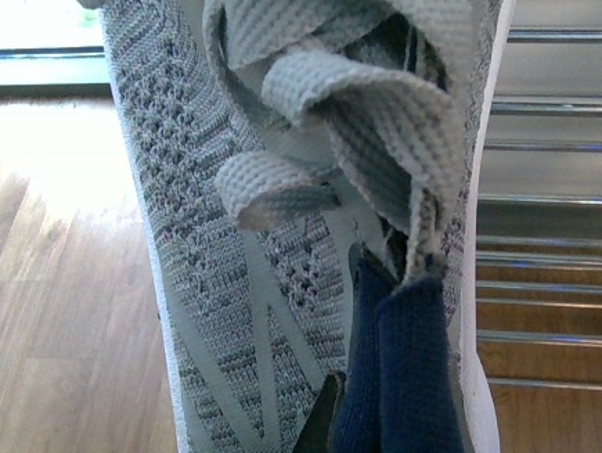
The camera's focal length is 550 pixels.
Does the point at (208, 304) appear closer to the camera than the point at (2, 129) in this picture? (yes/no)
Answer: yes
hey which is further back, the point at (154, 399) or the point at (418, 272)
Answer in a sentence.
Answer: That's the point at (154, 399).
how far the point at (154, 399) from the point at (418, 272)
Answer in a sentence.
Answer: I get 25.4in.
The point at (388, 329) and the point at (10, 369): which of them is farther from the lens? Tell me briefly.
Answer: The point at (10, 369), I'd say.
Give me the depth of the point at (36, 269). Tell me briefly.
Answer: 30.8in or so.
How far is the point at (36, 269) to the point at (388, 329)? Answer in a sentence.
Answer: My estimate is 32.1in.
